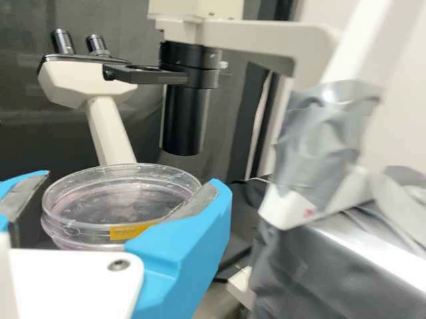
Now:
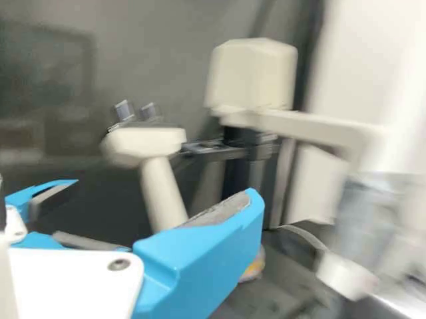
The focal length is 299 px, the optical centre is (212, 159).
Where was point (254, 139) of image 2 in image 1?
[196, 58]
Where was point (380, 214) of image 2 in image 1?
[322, 134]
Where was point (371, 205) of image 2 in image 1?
[311, 124]
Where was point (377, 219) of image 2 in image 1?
[318, 140]
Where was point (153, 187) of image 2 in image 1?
[96, 125]
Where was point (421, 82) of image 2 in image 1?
out of view
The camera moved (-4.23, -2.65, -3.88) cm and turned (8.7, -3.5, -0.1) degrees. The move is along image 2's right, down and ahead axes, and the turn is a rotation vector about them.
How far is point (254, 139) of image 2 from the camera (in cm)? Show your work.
In image 1: (196, 58)
Lens distortion: small
Corrected for the turn = (196, 58) rotated by (-8.7, 3.5, 0.1) degrees = (215, 107)
Parallax in x = 215 - 254 = -39 px
Pixels from centre = 215 - 212 = 3 px
Depth = (focal length * move right - pixels from centre * move ahead) / parallax = (299 * (-4.23) - 3 * (-3.88)) / (-39) = (-1264.77 - (-11.64)) / (-39) = -1253.13 / (-39) = 32.1 cm
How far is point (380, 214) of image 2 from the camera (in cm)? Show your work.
In image 1: (322, 134)
Lens distortion: small
Corrected for the turn = (322, 134) rotated by (-8.7, 3.5, 0.1) degrees = (343, 180)
Parallax in x = 343 - 380 = -37 px
Pixels from centre = 343 - 212 = 131 px
Depth = (focal length * move right - pixels from centre * move ahead) / parallax = (299 * (-4.23) - 131 * (-3.88)) / (-37) = (-1264.77 - (-508.28)) / (-37) = -756.49 / (-37) = 20.4 cm
